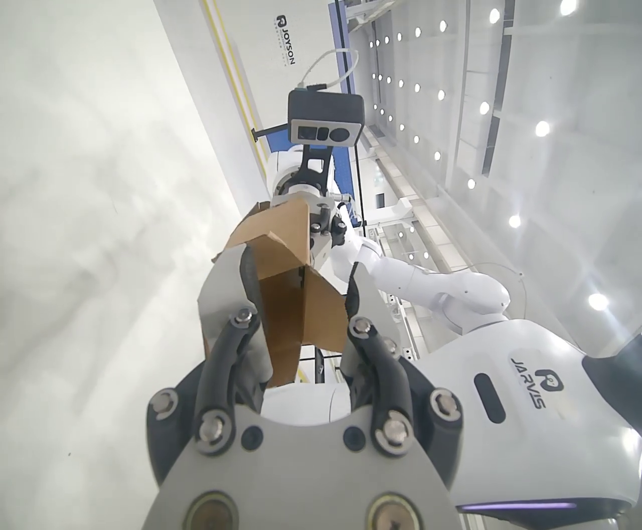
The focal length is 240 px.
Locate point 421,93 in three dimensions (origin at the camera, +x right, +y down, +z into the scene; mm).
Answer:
(2575, -3951, 5194)

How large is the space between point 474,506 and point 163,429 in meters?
0.458

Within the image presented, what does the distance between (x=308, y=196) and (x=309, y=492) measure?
0.253 metres

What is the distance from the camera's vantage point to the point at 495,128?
3.737m

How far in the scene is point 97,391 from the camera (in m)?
0.234

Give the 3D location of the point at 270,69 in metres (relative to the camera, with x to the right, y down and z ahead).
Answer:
(-0.375, -2.074, 2.406)

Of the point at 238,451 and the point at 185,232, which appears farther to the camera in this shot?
the point at 185,232

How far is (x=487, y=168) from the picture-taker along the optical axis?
4.148 m

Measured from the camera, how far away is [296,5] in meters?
2.042

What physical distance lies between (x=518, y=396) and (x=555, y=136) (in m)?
4.309

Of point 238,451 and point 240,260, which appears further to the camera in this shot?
point 240,260

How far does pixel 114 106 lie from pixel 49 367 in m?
0.320

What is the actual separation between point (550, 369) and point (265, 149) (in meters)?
3.259

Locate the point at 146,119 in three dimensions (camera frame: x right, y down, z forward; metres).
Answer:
(-0.249, -0.232, 0.357)

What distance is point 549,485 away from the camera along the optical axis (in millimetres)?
245

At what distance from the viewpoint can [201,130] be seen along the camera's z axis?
1.702ft

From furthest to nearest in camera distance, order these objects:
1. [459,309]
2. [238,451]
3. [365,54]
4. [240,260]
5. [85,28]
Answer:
[365,54], [459,309], [85,28], [240,260], [238,451]

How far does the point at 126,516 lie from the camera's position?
0.745 feet

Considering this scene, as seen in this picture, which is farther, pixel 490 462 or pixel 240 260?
pixel 490 462

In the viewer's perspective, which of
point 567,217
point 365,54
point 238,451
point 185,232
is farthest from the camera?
point 365,54

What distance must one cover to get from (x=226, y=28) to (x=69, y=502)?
130.34 inches

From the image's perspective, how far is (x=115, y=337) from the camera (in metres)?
0.266

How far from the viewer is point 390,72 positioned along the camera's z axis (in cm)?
584.5
